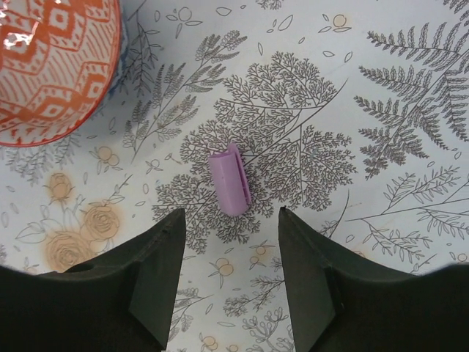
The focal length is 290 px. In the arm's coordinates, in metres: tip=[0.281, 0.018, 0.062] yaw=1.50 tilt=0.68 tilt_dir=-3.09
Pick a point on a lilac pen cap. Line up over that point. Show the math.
Lilac pen cap: at (231, 179)
Going straight down, the gripper lands at: (237, 200)
Offset right in the picture ≈ -0.004 m
Offset up in the picture ≈ 0.014 m
Picture right, in the arm's axes = (cos(yaw), sin(yaw)) = (cos(1.50), sin(1.50)) = (0.071, 0.997)
Picture up, in the arm's axes = (-sin(yaw), cos(yaw)) = (-0.997, 0.071)
Move = offset right × picture right + offset up × picture up = -0.004 × (0.071, 0.997) + 0.014 × (-0.997, 0.071) = (-0.014, -0.003) m
Target = tip + move = (0.281, 0.018) + (-0.014, -0.003) = (0.267, 0.015) m
Distance to move = √((-0.014)² + (-0.003)²) = 0.014 m
Lined up to begin with (within 0.02 m)? 0.014 < 0.02, so yes
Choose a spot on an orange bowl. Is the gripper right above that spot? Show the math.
Orange bowl: at (50, 66)
Going straight down, the gripper lands at: (237, 200)
Offset right in the picture ≈ -0.119 m
Offset up in the picture ≈ 0.082 m
Picture right, in the arm's axes = (cos(yaw), sin(yaw)) = (cos(1.50), sin(1.50)) = (0.071, 0.997)
Picture up, in the arm's axes = (-sin(yaw), cos(yaw)) = (-0.997, 0.071)
Move = offset right × picture right + offset up × picture up = -0.119 × (0.071, 0.997) + 0.082 × (-0.997, 0.071) = (-0.090, -0.113) m
Target = tip + move = (0.281, 0.018) + (-0.090, -0.113) = (0.191, -0.095) m
Distance to move = √((-0.090)² + (-0.113)²) = 0.144 m
Lined up (within 0.02 m)? 0.144 ≥ 0.02, so no
